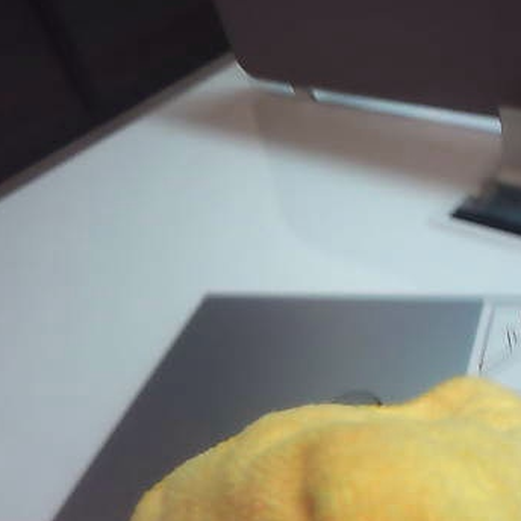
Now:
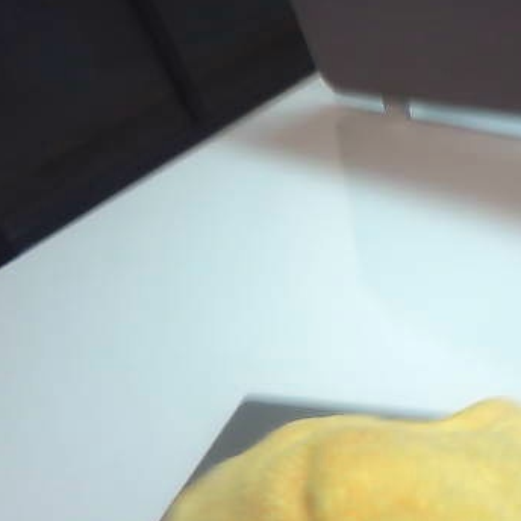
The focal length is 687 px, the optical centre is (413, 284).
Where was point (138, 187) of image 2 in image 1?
[80, 156]
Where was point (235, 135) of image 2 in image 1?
[163, 114]
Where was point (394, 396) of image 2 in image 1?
[312, 288]
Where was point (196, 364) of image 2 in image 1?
[158, 280]
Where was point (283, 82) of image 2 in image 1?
[180, 71]
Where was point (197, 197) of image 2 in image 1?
[137, 163]
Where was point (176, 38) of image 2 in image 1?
[69, 24]
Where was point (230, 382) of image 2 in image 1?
[189, 289]
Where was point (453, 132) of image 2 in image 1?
[350, 113]
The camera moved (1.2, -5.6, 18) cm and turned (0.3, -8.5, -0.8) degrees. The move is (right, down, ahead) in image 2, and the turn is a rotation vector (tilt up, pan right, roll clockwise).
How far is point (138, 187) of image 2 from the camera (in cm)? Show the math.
In image 1: (80, 156)
Lens distortion: small
Corrected for the turn = (80, 156) rotated by (-0.3, 8.5, 0.8) degrees = (200, 163)
Disparity in x = 200 − 138 = 62 px
Pixels from centre = 200 − 413 = -213 px
Depth = (focal length × move right − pixels from centre × move ahead) ÷ disparity = (687 × 1.2 − (-213) × 18) ÷ 62 = (824.4 − (-3834)) ÷ 62 = 4658.4 ÷ 62 = 75.1 cm
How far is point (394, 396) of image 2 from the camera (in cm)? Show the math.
In image 1: (312, 288)
Lens distortion: small
Corrected for the turn = (312, 288) rotated by (-0.3, 8.5, 0.8) degrees = (415, 291)
Disparity in y = 291 − 396 = -105 px
Pixels from centre = 291 − 284 = 7 px
Depth = (focal length × move down − pixels from centre × move ahead) ÷ disparity = (687 × (-5.6) − 7 × 18) ÷ (-105) = (-3847.2 − 126) ÷ (-105) = -3973.2 ÷ (-105) = 37.8 cm
